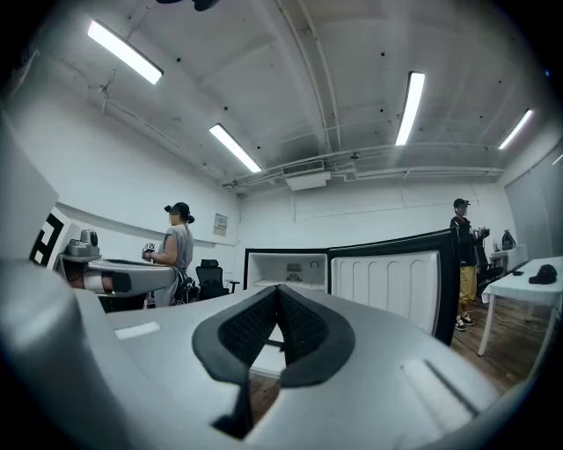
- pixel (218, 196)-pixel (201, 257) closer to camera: Pixel (201, 257)
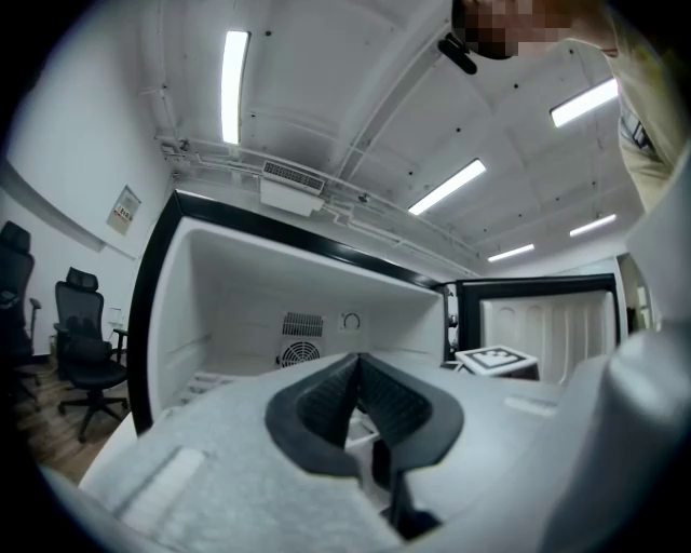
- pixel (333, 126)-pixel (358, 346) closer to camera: Pixel (358, 346)
